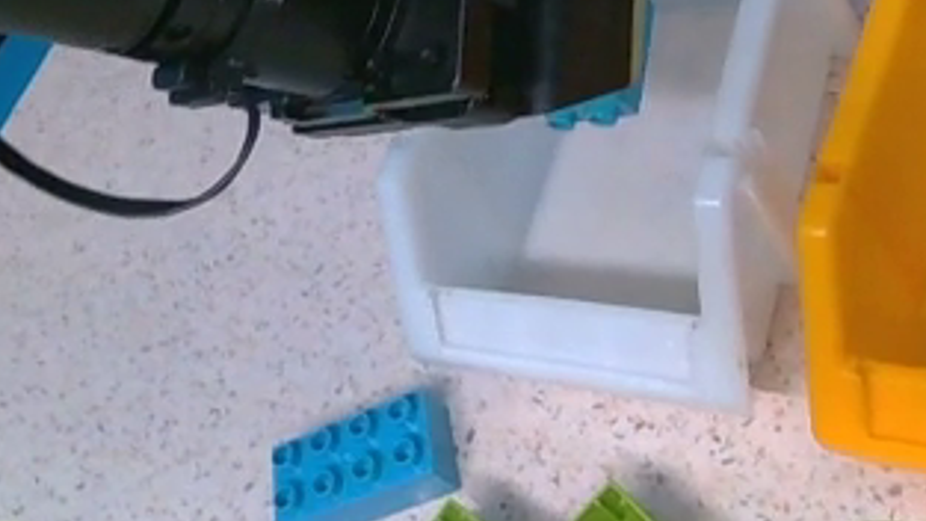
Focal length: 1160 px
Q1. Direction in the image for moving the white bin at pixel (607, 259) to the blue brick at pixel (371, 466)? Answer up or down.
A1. down

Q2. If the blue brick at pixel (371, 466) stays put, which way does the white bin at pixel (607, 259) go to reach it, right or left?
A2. left

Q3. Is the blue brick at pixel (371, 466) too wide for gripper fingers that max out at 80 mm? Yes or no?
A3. no

